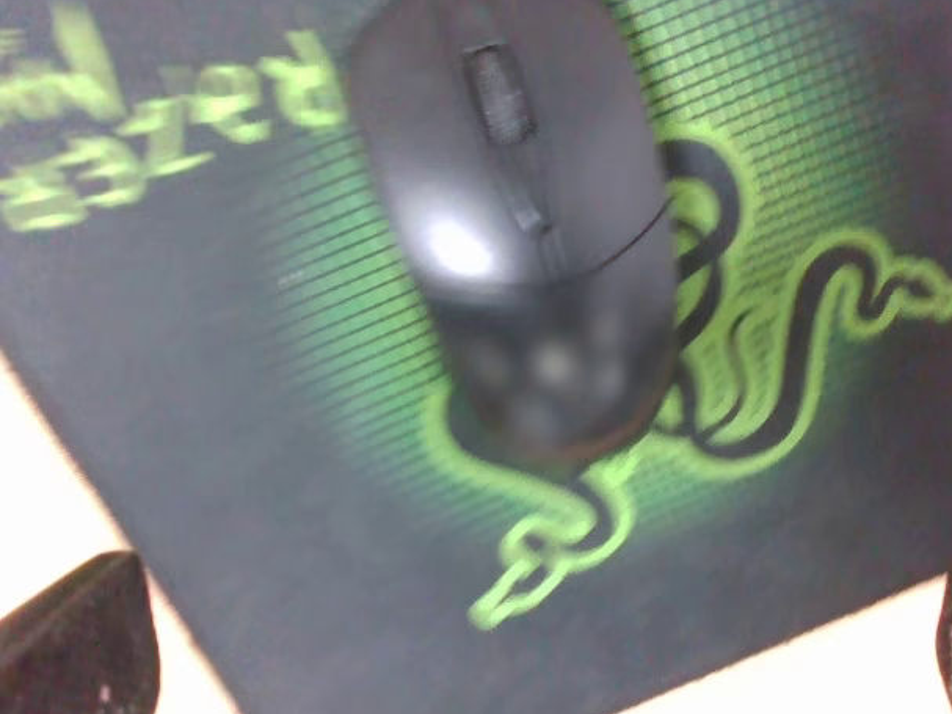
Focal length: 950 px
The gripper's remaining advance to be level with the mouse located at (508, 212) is 8 cm.
